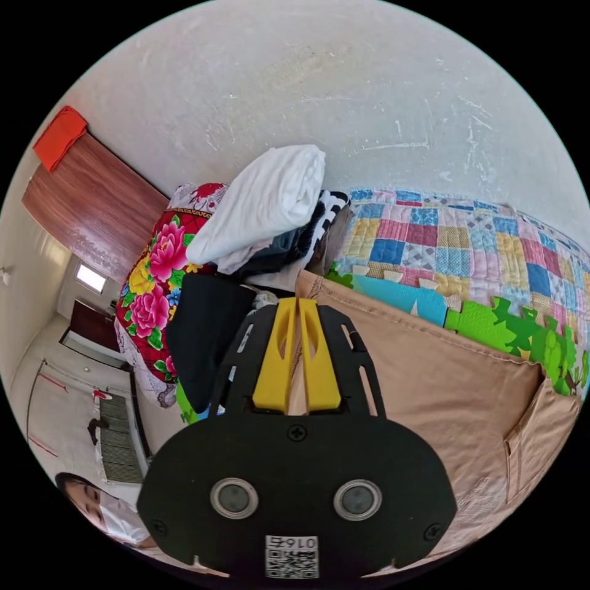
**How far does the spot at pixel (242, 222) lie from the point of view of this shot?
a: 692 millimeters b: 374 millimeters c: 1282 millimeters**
b: 374 millimeters

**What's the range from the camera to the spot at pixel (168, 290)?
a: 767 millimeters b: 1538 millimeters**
a: 767 millimeters

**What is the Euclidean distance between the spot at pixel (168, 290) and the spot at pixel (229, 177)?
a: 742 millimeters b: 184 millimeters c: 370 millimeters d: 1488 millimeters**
a: 742 millimeters

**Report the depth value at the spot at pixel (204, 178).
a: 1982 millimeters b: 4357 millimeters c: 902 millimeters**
c: 902 millimeters

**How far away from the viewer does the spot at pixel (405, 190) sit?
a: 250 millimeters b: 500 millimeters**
b: 500 millimeters

